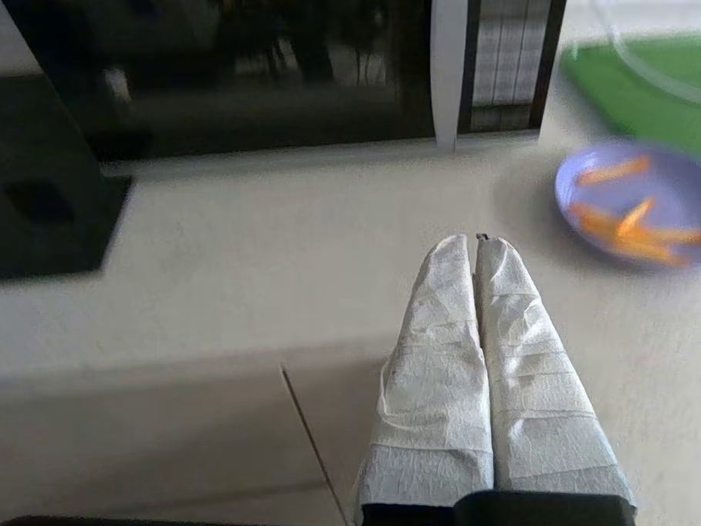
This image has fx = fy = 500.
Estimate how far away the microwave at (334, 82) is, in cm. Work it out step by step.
Real size ≈ 48.4 cm
Endpoints: (51, 82), (549, 82)
Size in pixels = 549 − 51 = 498 px
Depth = focal length × real size ÷ size in pixels = 500 × 48.4 ÷ 498 = 48.6 cm
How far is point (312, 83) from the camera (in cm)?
50.0
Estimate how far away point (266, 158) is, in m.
0.563
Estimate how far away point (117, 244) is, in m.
0.497
